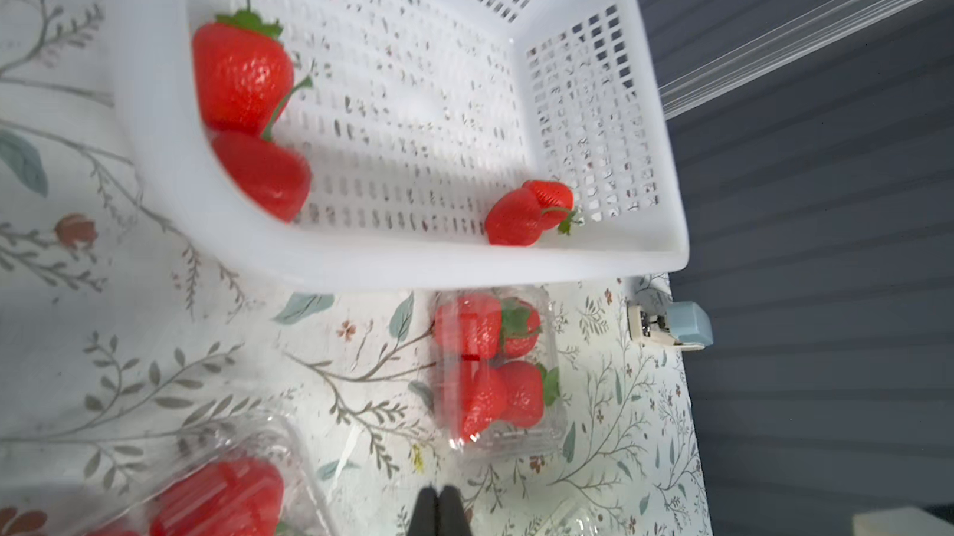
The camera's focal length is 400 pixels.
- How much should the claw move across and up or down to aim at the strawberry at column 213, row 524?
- 7.2 centimetres left, 3.6 centimetres down
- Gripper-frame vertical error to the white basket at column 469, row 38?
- 10.9 centimetres up
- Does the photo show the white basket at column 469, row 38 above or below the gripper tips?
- above
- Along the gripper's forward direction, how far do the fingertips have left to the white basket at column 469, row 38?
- 32.0 centimetres
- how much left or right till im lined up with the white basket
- 2.8 centimetres right
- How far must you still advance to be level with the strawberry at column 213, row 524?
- 1.9 centimetres
